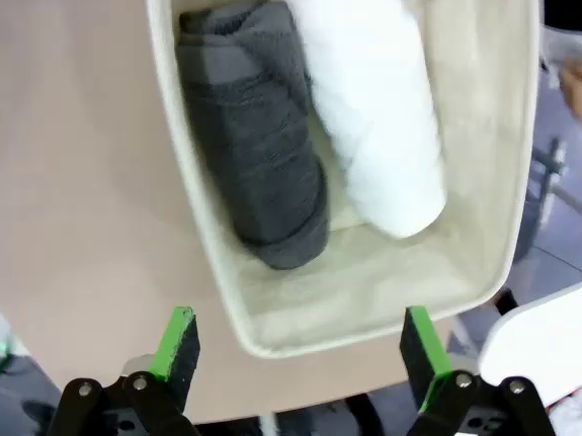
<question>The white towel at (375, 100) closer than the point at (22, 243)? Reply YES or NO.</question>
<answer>YES</answer>
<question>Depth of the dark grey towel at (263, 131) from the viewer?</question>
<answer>21.9 cm or so.</answer>
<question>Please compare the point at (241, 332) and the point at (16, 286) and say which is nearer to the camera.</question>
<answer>The point at (241, 332), it seems.</answer>
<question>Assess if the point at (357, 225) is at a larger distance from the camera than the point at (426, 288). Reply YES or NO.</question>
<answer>YES</answer>
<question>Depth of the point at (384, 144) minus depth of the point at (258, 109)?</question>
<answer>It's 3.5 cm farther away.</answer>
